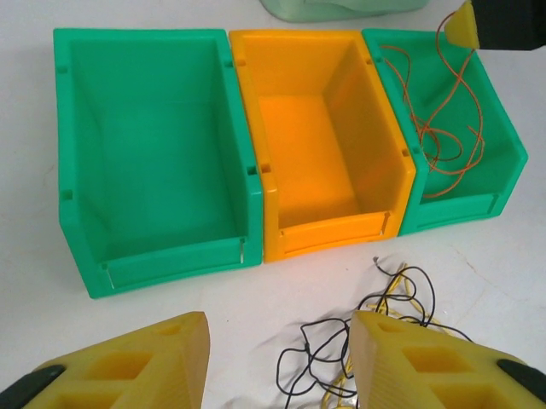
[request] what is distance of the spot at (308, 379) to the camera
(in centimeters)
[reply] Its depth is about 26.3cm.
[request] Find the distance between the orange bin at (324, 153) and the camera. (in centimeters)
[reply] Somewhere near 33.2cm.
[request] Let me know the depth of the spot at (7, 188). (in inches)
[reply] It's roughly 10.2in from the lens.
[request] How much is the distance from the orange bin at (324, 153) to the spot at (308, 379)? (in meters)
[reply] They're about 0.202m apart.
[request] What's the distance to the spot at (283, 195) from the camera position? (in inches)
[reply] 12.1in.
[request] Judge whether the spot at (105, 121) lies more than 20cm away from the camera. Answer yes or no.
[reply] yes
